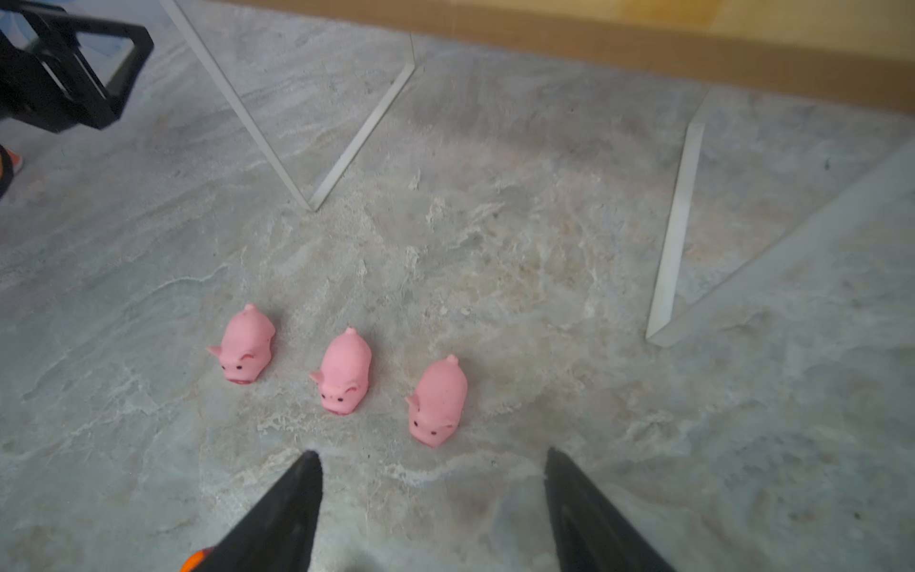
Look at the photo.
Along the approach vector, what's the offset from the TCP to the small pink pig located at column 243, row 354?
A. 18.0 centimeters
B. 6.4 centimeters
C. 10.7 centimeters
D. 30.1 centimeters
C
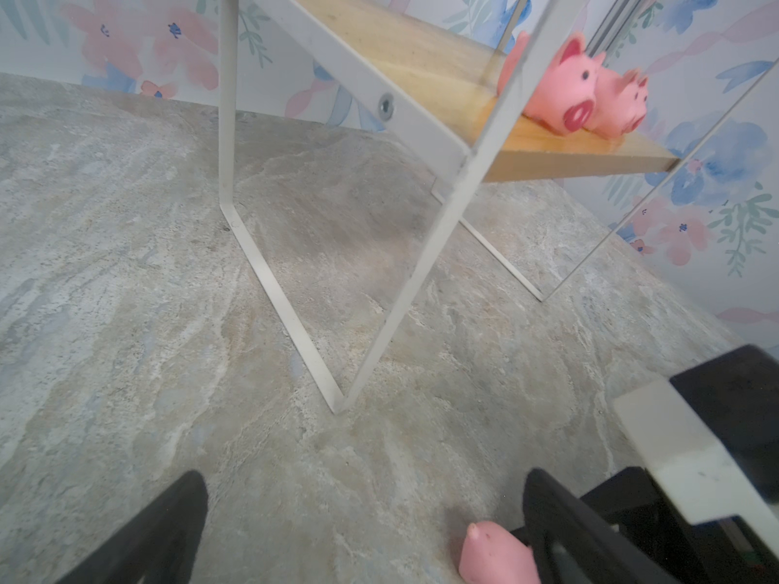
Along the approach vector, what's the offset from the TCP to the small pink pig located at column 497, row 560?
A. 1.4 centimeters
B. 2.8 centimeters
B
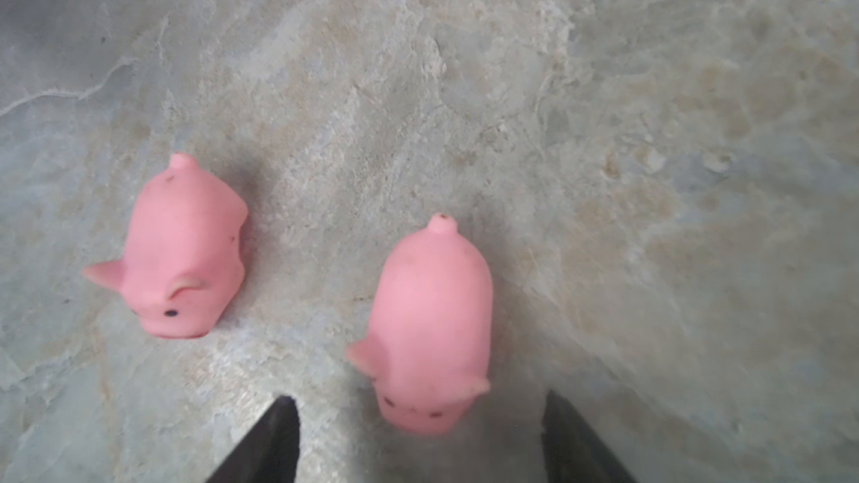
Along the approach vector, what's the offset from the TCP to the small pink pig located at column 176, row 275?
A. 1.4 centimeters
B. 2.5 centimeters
B
